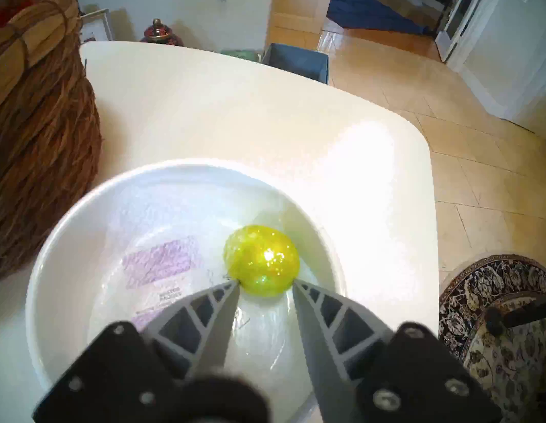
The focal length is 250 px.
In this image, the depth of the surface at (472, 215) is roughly 1.294 meters.
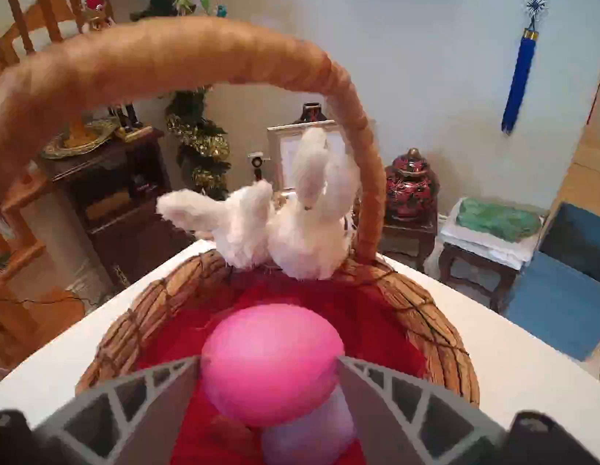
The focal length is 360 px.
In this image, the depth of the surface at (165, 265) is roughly 0.440 meters.
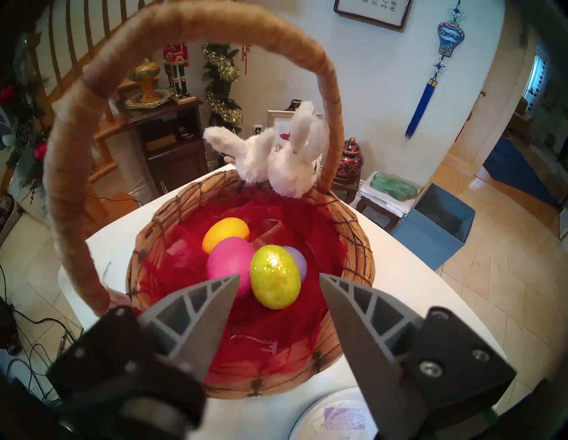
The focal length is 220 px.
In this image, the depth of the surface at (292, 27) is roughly 0.080 meters.
